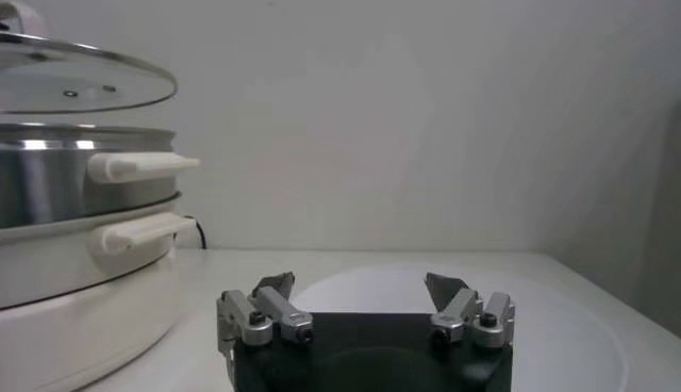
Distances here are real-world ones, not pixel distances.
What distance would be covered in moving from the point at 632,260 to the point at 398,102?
1.736ft

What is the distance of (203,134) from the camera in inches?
26.87

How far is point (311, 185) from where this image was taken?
0.676m

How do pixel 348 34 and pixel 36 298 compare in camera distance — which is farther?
pixel 348 34

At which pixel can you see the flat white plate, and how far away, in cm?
(554, 319), 36.9 cm

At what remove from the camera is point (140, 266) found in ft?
1.070

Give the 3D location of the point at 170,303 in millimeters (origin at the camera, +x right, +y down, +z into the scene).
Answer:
(-187, 113, 373)

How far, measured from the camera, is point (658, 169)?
2.033 feet

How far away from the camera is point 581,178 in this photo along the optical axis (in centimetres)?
63.3

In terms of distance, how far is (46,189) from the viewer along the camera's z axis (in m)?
0.255

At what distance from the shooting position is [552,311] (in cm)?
38.2

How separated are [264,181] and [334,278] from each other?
302mm

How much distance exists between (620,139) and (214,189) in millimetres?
763

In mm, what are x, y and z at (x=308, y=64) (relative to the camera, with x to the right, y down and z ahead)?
(-68, -246, 645)

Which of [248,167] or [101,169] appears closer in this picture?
[101,169]

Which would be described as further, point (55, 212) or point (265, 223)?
point (265, 223)

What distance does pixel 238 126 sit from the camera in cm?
67.3

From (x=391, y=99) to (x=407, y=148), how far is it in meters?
0.094
